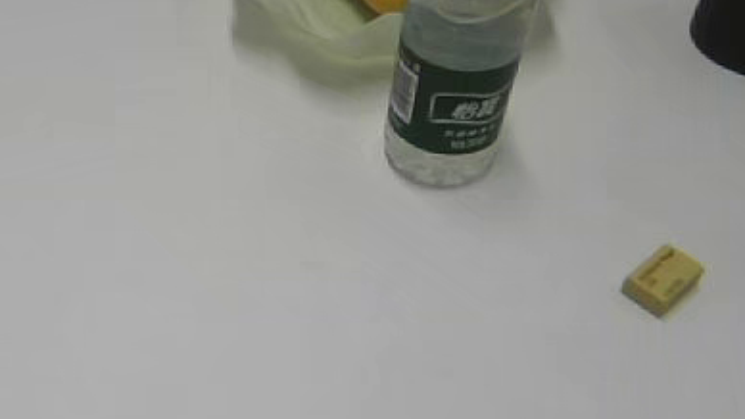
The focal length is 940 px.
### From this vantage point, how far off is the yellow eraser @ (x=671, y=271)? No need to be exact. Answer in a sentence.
Along the camera's viewing axis, the yellow eraser @ (x=671, y=271) is 44 centimetres out.

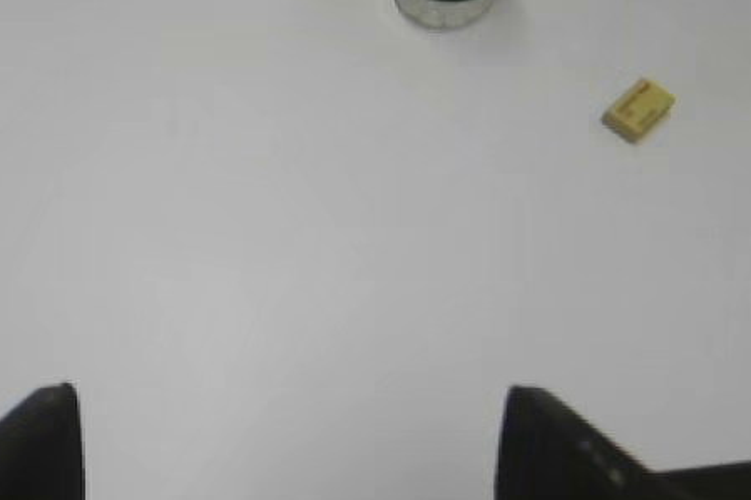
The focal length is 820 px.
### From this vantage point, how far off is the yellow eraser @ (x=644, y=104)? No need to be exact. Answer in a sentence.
Along the camera's viewing axis, the yellow eraser @ (x=644, y=104) is 43 centimetres out.

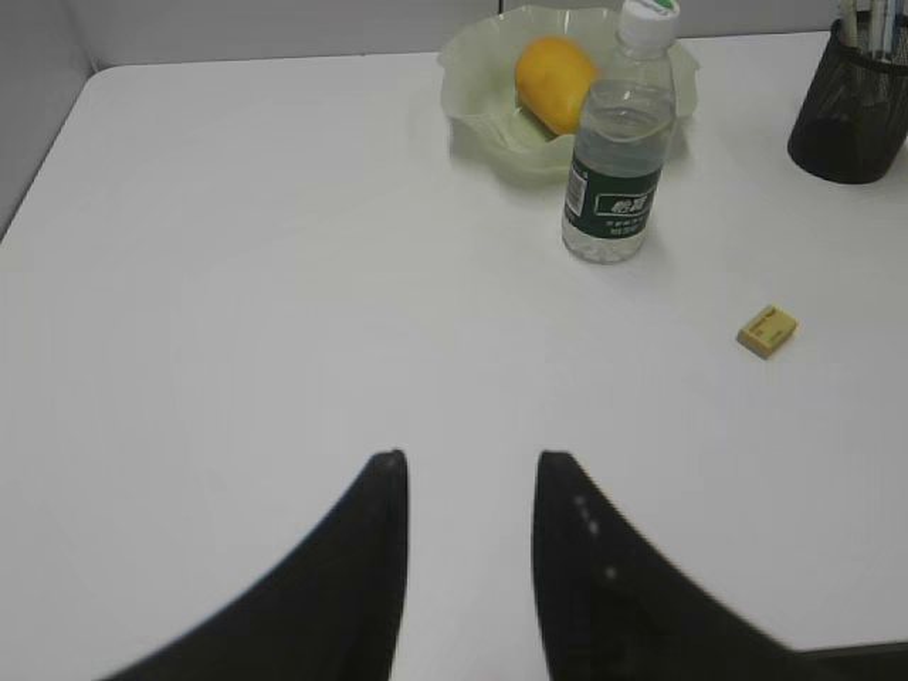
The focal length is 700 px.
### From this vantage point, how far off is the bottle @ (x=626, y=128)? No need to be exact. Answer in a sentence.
Along the camera's viewing axis, the bottle @ (x=626, y=128) is 42 centimetres out.

